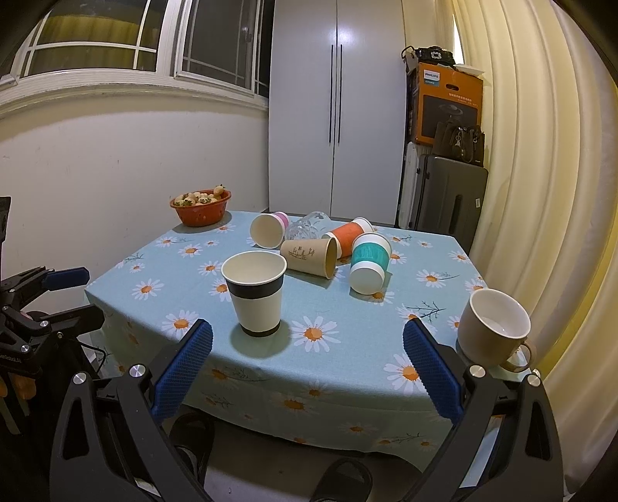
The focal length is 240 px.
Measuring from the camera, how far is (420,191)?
1.24 meters

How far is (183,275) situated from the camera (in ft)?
1.32

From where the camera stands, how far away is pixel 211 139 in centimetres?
106.7

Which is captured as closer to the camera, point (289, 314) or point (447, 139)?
point (289, 314)

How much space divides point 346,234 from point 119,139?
80.3 cm

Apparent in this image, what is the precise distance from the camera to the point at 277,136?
1.65 meters

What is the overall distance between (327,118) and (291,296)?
1562 millimetres

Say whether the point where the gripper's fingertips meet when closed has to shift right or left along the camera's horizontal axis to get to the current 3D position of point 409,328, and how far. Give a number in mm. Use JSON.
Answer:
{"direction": "right", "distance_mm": 47}

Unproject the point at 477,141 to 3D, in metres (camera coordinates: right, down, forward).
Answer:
(0.950, -0.638, 0.944)

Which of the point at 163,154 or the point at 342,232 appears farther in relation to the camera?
the point at 163,154

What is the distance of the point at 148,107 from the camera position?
0.61 meters

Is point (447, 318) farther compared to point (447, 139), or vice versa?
point (447, 139)

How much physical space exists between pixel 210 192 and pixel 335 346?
644 mm

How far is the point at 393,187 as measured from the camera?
1620mm

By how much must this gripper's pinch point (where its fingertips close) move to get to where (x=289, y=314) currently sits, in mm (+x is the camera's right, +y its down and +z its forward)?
(-25, 46, 199)

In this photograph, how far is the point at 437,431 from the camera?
0.23 meters

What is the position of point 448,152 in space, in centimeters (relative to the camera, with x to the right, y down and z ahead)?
(77.5, -56.4, 102.9)

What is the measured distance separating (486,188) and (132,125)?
5.443ft

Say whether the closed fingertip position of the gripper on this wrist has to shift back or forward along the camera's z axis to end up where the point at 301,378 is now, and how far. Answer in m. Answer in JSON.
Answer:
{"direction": "forward", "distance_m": 0.107}

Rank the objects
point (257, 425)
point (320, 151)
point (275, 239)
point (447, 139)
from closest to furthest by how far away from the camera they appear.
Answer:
point (257, 425), point (275, 239), point (447, 139), point (320, 151)

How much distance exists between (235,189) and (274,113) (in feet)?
2.32

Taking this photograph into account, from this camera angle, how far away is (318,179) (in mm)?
1735

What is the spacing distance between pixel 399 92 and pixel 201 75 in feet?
4.22

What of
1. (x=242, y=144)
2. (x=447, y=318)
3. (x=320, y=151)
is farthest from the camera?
(x=320, y=151)

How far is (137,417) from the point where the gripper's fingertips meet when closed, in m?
0.10

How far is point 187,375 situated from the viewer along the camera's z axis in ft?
0.25

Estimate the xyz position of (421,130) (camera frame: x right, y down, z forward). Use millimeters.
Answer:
(694, -758, 1155)
